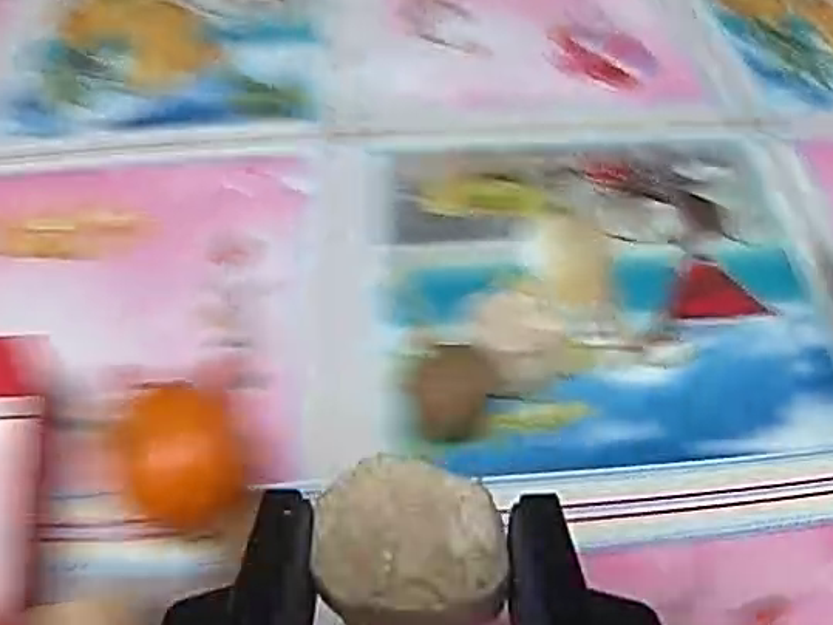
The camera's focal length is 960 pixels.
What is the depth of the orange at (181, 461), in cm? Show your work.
Real size ≈ 3.3 cm
Edges: (158, 384), (202, 529)
Size in the image = √((202 − 158)² + (529 − 384)²) = 152 px
Depth = focal length × real size ÷ size in the image = 960 × 3.3 ÷ 152 = 20.8 cm
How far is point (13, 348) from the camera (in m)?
0.213
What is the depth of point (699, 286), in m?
0.268
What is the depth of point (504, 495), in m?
0.219
